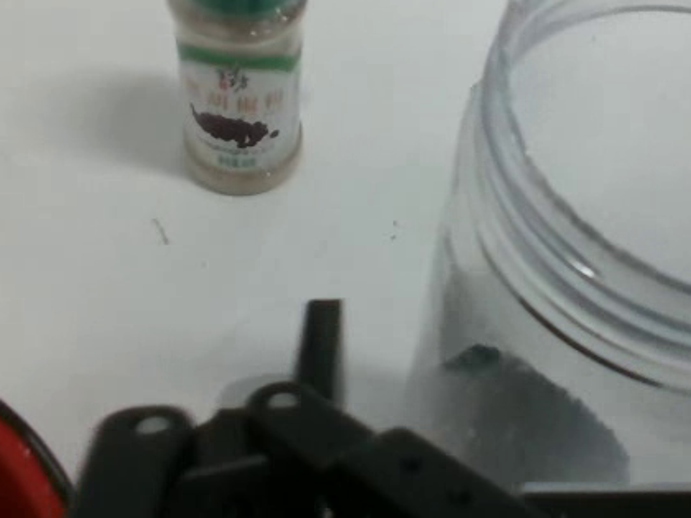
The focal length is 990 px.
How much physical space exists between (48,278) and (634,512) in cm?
22.5

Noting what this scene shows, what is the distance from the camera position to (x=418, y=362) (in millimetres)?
294

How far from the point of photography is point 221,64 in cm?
26.9

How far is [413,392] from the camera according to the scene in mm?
290

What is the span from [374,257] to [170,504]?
0.193 meters

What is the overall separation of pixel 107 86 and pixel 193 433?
0.757 feet

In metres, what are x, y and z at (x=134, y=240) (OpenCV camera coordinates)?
(-0.065, -0.006, 0.312)

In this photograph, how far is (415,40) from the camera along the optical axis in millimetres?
357

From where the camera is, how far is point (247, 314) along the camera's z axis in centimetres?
30.0

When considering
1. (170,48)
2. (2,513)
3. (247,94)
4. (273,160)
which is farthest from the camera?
(170,48)

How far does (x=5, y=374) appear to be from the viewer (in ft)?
0.949

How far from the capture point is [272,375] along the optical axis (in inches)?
11.44

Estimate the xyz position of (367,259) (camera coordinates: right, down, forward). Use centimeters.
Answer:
(0.7, 0.0, 31.1)

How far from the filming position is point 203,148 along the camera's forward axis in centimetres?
30.7

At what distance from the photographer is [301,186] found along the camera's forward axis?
1.062ft

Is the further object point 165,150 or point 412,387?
point 165,150

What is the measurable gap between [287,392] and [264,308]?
0.517 ft

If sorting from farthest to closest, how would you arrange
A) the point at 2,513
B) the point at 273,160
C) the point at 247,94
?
the point at 273,160
the point at 247,94
the point at 2,513

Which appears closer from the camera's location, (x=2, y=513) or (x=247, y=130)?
(x=2, y=513)

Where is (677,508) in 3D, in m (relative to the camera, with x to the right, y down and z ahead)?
(0.038, 0.029, 0.116)

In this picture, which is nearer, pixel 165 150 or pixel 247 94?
pixel 247 94

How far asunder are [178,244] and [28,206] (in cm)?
4.8

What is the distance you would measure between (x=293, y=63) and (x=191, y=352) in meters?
0.089
